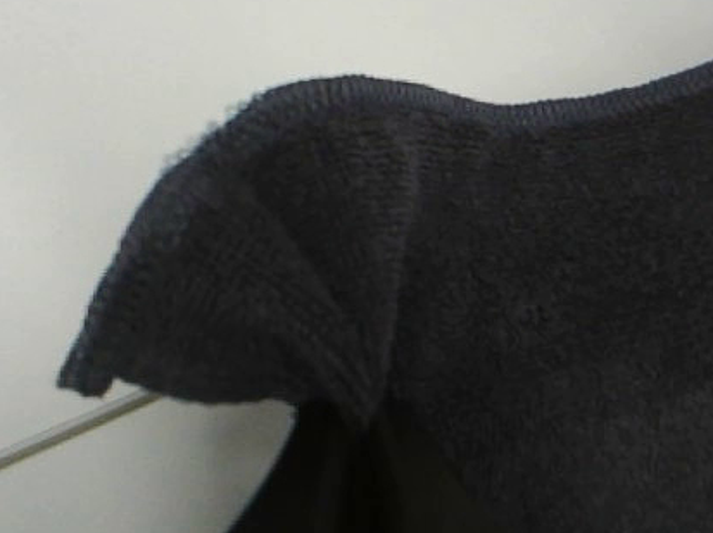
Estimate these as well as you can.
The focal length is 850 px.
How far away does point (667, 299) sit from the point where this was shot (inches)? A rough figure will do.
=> 8 in
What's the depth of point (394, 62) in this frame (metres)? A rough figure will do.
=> 0.26 m
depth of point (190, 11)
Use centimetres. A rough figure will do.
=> 27 cm
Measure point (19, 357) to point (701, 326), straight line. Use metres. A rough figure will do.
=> 0.16 m
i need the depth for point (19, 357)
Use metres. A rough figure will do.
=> 0.21 m
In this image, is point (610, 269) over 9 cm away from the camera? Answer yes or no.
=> Yes
